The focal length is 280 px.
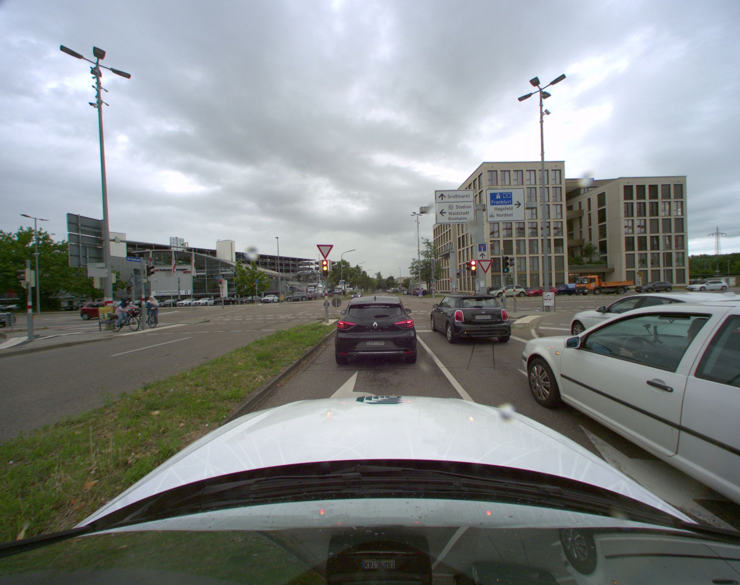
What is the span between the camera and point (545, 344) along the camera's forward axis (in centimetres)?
361

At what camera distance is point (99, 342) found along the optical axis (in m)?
10.1

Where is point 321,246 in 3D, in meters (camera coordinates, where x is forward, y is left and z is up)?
(13.80, 2.70, 2.17)

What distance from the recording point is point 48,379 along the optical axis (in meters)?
5.34

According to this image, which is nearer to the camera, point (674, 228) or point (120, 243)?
point (120, 243)

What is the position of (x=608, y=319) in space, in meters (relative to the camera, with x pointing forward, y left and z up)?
(2.80, -2.36, -0.29)

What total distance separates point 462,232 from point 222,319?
62.4 metres

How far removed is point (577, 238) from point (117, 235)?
85.1m

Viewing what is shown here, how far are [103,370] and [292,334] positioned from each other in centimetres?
430

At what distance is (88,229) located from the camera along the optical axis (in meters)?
15.7

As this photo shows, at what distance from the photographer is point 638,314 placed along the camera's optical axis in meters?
2.55

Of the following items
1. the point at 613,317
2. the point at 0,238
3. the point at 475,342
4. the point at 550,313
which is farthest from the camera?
the point at 0,238

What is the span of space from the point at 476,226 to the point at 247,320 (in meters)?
14.6

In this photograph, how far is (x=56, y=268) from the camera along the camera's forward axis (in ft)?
132

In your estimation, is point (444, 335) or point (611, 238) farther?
point (611, 238)

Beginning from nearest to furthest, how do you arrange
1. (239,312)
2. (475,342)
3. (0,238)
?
(475,342) < (239,312) < (0,238)

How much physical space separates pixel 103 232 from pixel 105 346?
11155 millimetres

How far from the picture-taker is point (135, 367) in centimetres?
609

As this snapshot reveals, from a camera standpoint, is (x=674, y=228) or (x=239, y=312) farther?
(x=674, y=228)

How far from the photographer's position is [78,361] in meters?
6.95

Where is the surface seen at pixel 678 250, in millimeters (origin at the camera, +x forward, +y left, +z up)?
(57730, -63237, 8228)

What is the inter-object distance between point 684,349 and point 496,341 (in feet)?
20.9

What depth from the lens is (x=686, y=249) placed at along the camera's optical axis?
5785 cm
